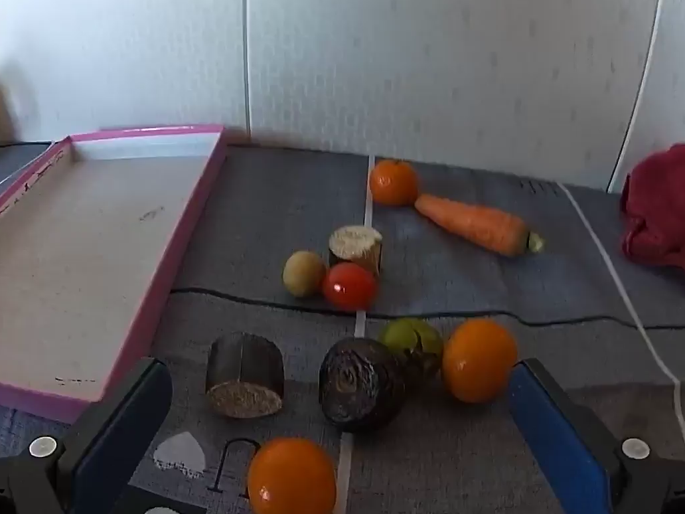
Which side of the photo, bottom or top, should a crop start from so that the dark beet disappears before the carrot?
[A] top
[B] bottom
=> B
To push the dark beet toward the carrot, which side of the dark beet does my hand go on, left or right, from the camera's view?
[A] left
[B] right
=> A
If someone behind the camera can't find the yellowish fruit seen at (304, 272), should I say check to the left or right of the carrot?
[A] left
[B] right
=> A
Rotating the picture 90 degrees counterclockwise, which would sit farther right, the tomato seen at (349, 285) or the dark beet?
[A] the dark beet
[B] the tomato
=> A
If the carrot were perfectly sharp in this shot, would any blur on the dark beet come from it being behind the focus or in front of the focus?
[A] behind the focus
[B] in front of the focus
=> B
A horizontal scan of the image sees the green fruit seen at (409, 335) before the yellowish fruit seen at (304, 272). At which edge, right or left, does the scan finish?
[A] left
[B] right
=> A
